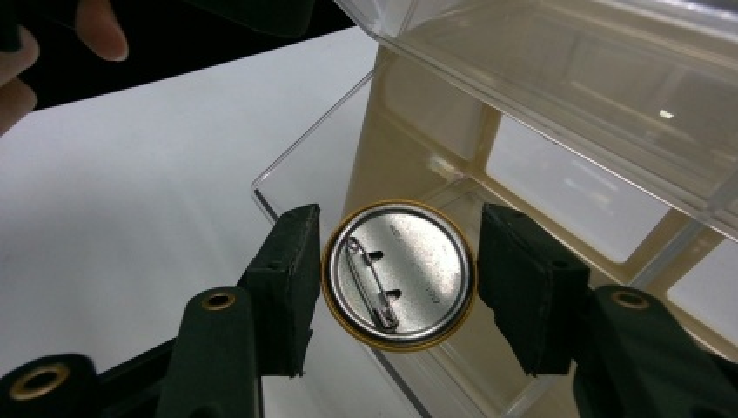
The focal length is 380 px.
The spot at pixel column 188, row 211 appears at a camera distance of 266 millimetres.
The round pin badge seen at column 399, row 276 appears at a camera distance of 87 millimetres.
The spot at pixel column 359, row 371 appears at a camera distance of 190 millimetres.
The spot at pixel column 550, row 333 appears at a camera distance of 69 millimetres.
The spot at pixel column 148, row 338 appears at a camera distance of 200 millimetres.
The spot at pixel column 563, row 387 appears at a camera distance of 182 millimetres.
